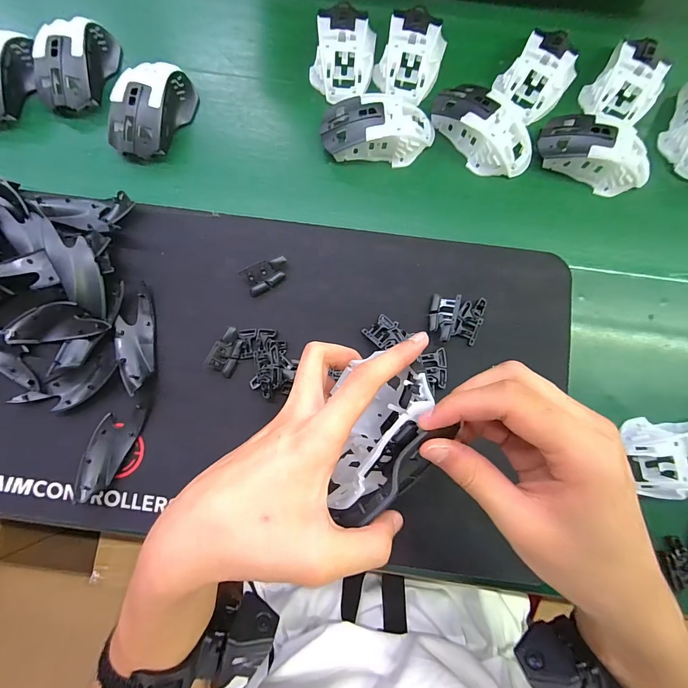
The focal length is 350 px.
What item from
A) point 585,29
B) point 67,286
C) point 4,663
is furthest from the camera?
point 4,663

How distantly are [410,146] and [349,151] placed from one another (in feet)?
0.198

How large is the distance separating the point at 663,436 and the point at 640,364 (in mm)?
72

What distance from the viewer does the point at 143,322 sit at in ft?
1.061

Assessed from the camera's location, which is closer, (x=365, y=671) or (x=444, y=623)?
(x=365, y=671)

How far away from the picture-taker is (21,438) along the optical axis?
0.317m

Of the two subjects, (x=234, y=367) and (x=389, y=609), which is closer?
(x=234, y=367)

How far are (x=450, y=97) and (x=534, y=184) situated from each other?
4.92 inches

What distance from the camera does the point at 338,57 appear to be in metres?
0.365

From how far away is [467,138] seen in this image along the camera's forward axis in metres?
0.367

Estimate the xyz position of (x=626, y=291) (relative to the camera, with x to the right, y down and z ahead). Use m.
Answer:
(0.266, -0.050, 0.344)

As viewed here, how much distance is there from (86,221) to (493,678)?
0.572 metres

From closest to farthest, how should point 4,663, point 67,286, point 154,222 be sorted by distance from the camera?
point 67,286, point 154,222, point 4,663

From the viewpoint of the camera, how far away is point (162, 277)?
33.0 cm

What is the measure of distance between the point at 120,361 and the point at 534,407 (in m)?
0.323

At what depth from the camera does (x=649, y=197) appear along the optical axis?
1.251ft

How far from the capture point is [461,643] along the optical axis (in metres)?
0.344

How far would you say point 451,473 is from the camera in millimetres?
196

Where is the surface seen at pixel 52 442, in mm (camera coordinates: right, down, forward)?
(-273, 92, 316)

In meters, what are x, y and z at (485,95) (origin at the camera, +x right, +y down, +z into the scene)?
(0.139, -0.247, 0.355)

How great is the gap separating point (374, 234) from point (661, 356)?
0.293 metres

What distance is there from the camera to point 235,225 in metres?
0.342
